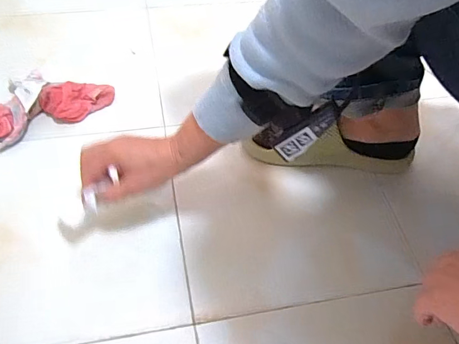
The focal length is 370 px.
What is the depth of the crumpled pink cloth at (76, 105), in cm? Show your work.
Edge pixels: (38, 96), (113, 101)
True span ~ 11.6 cm
Apparent span = sqrt((113 - 38)**2 + (101 - 96)**2) = 75 px
Depth = focal length * true span / apparent span = 370 * 11.6 / 75 = 57.2 cm
